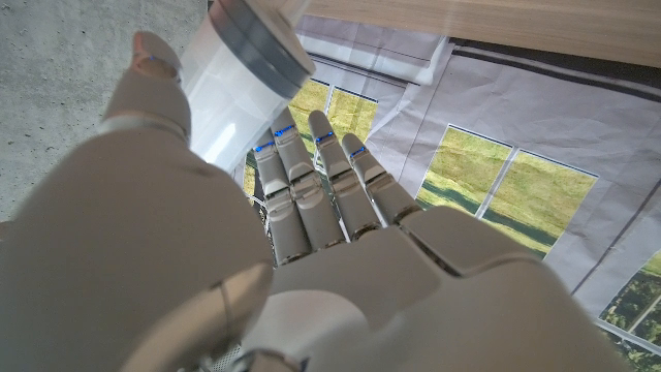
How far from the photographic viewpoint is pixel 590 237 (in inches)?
14.34

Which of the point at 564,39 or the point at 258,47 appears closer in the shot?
the point at 258,47

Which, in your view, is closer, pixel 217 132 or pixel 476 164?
pixel 217 132

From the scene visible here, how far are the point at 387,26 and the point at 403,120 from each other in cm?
17.1

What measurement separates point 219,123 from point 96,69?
0.775 m

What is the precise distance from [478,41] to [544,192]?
0.261 metres

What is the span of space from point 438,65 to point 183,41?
749 millimetres

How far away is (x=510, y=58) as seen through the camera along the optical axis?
1.255 ft

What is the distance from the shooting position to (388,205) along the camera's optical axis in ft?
0.368

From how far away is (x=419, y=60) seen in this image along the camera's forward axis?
0.449m

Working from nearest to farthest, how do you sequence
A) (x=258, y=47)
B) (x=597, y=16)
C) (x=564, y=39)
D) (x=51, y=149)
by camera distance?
(x=258, y=47) → (x=597, y=16) → (x=564, y=39) → (x=51, y=149)

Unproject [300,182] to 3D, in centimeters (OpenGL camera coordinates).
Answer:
(-1.4, 0.4, -12.5)

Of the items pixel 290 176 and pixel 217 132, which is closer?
pixel 217 132

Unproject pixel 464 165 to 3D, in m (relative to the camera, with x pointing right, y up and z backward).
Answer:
(0.264, 0.044, -0.440)

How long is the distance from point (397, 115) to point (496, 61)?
0.177m

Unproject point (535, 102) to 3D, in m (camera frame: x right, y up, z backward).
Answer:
(0.343, 0.132, -0.378)

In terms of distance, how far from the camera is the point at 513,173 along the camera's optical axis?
0.405 metres

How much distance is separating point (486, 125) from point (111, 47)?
0.896 m

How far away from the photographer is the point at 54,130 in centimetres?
57.1

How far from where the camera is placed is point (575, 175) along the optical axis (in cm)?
36.7

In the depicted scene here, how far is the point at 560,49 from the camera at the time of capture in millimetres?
335

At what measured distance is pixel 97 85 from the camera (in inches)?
23.90

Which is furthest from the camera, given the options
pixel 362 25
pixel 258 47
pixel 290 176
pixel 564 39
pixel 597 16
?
pixel 362 25
